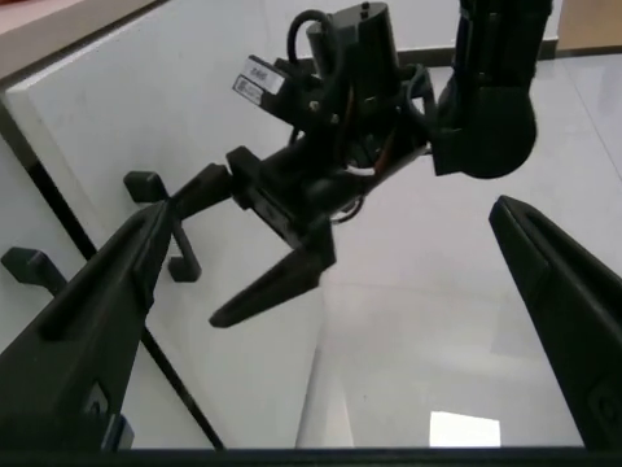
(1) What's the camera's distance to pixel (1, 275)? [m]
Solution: 0.260 m
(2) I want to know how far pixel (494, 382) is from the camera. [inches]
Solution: 34.2 in
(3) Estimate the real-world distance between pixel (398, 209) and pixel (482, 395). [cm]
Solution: 61.9 cm
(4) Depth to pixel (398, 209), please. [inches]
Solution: 51.9 in
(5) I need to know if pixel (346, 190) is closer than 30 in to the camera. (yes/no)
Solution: yes
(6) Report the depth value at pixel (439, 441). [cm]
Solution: 79.1 cm
